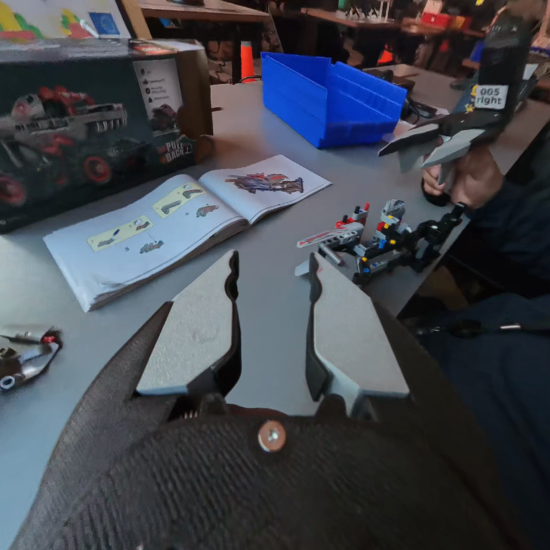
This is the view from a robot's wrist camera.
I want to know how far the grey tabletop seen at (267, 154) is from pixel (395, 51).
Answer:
455.4 cm.
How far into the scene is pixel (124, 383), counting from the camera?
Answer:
6.4 cm.
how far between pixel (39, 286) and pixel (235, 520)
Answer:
28.9 cm.
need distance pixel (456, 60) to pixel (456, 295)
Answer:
535.1 cm.
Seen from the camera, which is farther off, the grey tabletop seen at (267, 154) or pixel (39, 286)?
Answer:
The grey tabletop seen at (267, 154).
